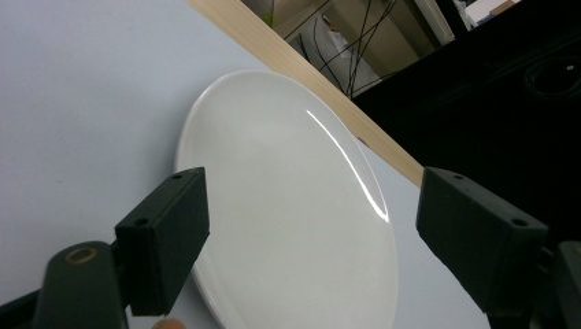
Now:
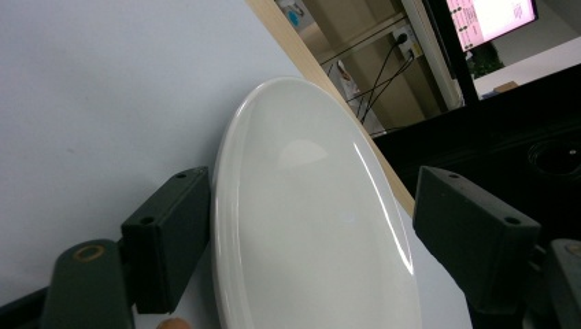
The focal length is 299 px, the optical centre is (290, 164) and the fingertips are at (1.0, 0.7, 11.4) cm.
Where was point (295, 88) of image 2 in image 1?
[250, 80]
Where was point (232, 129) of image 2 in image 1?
[185, 131]
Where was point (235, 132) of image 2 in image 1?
[188, 133]
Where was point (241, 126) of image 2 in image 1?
[197, 127]
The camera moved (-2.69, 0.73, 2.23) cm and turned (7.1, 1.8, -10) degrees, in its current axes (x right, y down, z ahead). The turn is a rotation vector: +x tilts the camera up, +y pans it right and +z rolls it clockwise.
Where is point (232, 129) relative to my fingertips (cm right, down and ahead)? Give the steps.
In image 1: (185, 131)
Lens distortion: small
Corrected for the turn = (185, 131) rotated by (-7.1, -1.8, 10) degrees = (180, 149)
Disparity in x = 180 - 232 = -52 px
Pixels from centre = 180 - 290 = -110 px
Depth = (focal length · move right - pixels from centre · move ahead) / disparity = (299 · (-2.69) - (-110) · 2.23) / (-52) = (-804.31 - (-245.3)) / (-52) = -559.01 / (-52) = 10.8 cm
Right of the camera = (x - centre x) · depth / focal length = (232 - 290) · 10.8 / 299 = -2.1 cm
Down from the camera = (y - centre y) · depth / focal length = (129 - 164) · 10.8 / 299 = -1.3 cm
Offset = (right, down, depth) - fingertips = (-2.1, -1.3, 10.8) - (1.0, 0.7, 11.4) = (-3.1, -2.0, -0.6) cm
Would the fingertips close on that exact spot? no
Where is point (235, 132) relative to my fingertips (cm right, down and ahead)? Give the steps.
In image 1: (188, 133)
Lens distortion: small
Corrected for the turn = (188, 133) rotated by (-7.1, -1.8, 10) degrees = (182, 152)
Disparity in x = 182 - 235 = -53 px
Pixels from centre = 182 - 290 = -108 px
Depth = (focal length · move right - pixels from centre · move ahead) / disparity = (299 · (-2.69) - (-108) · 2.23) / (-53) = (-804.31 - (-240.84)) / (-53) = -563.47 / (-53) = 10.6 cm
Right of the camera = (x - centre x) · depth / focal length = (235 - 290) · 10.6 / 299 = -1.9 cm
Down from the camera = (y - centre y) · depth / focal length = (132 - 164) · 10.6 / 299 = -1.1 cm
Offset = (right, down, depth) - fingertips = (-1.9, -1.1, 10.6) - (1.0, 0.7, 11.4) = (-2.9, -1.8, -0.8) cm
Would the fingertips close on that exact spot? no
